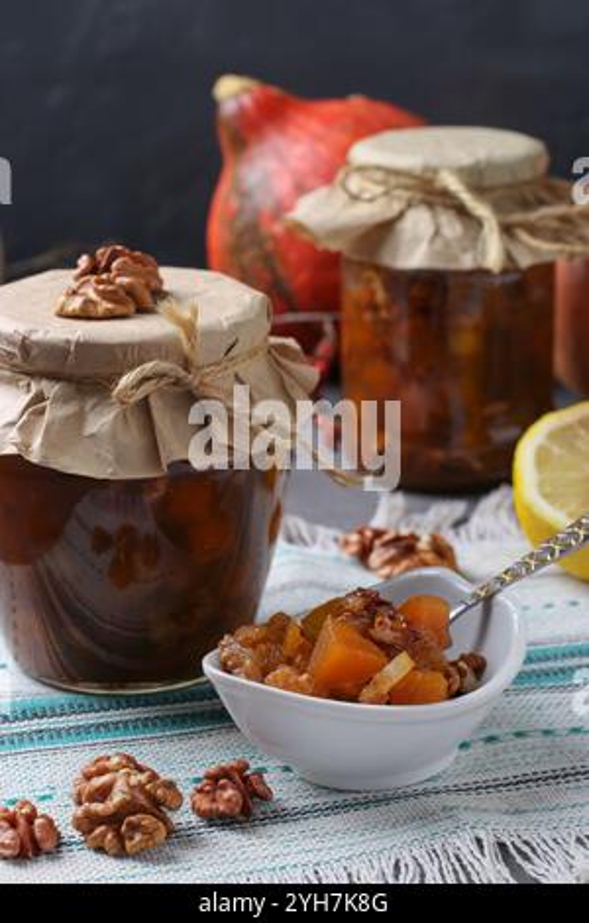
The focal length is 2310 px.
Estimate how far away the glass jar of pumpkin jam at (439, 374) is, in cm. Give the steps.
Edge pixels: (446, 270), (446, 492)
Actual size ~ 9.4 cm
Size in the image = 492 - 270 = 222 px
Depth = focal length * actual size / size in the image = 2310 * 9.4 / 222 = 97.8 cm
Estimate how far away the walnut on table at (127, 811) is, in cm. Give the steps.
Edge pixels: (73, 801), (183, 801)
Actual size ~ 3.3 cm
Size in the image = 183 - 73 = 110 px
Depth = focal length * actual size / size in the image = 2310 * 3.3 / 110 = 69.3 cm
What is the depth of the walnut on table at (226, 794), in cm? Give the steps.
Edge pixels: (191, 793), (272, 793)
Actual size ~ 2.5 cm
Size in the image = 272 - 191 = 81 px
Depth = focal length * actual size / size in the image = 2310 * 2.5 / 81 = 71.3 cm
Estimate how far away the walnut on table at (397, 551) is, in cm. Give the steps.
Edge pixels: (340, 547), (457, 560)
Actual size ~ 4.6 cm
Size in the image = sqrt((457 - 340)**2 + (560 - 547)**2) = 118 px
Depth = focal length * actual size / size in the image = 2310 * 4.6 / 118 = 90.1 cm
